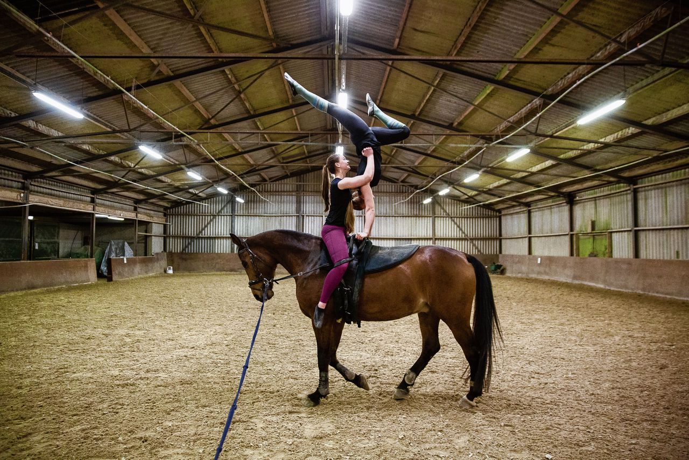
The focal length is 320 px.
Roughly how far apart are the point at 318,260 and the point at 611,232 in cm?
1619

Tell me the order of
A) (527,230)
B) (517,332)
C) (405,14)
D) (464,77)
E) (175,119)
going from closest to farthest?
1. (517,332)
2. (405,14)
3. (464,77)
4. (175,119)
5. (527,230)

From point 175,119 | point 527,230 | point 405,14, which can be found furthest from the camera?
point 527,230

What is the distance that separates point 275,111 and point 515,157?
9.14 metres

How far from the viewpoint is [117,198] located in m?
17.7

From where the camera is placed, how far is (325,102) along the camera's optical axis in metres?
2.88

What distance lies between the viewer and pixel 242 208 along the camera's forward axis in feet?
71.6

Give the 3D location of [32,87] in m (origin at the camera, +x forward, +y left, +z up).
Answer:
(6.79, 6.69, 3.05)

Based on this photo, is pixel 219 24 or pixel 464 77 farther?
pixel 464 77

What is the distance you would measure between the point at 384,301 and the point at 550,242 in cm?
1868

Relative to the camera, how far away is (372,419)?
2.83 metres

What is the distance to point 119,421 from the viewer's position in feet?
9.07

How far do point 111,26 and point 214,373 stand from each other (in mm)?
7455

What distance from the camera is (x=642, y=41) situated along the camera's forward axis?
21.2ft

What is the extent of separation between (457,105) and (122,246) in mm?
17897

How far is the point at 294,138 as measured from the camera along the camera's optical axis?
675 inches

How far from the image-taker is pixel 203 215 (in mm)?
21875

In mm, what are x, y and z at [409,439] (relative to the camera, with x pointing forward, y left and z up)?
(2539, -525, -1679)

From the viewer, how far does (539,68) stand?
7844 mm

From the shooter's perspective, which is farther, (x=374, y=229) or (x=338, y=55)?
(x=374, y=229)

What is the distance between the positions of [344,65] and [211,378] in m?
7.68

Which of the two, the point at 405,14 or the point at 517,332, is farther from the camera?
the point at 405,14

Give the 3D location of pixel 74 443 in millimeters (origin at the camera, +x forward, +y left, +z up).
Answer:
(2439, 2082, -1646)
